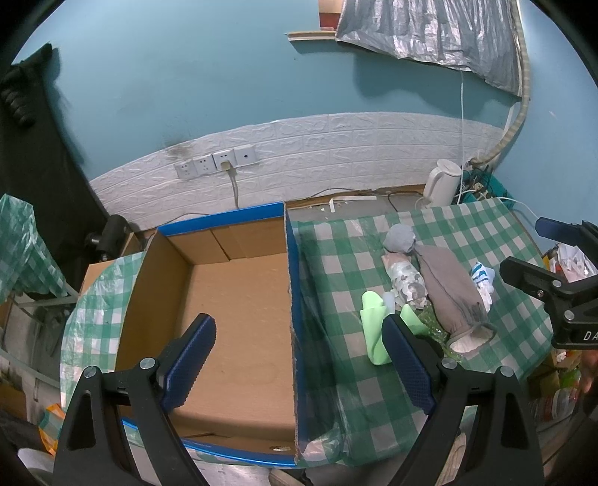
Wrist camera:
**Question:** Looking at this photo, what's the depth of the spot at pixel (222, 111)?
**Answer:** 66.2 centimetres

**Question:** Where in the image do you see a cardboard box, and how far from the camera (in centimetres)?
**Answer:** (239, 318), 34.0 centimetres

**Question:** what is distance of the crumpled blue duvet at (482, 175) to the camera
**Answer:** I can't see the crumpled blue duvet here.

